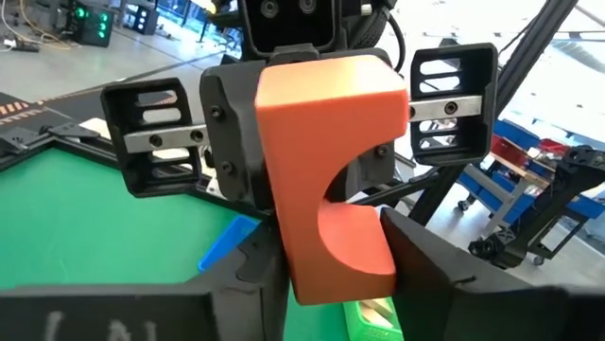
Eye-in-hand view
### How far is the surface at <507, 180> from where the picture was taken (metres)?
3.03

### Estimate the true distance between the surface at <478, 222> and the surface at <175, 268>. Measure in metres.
3.78

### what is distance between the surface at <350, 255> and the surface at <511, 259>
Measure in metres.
0.80

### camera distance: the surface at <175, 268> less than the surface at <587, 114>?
yes

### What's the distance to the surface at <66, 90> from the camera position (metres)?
2.47

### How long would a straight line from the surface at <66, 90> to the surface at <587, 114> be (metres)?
5.07

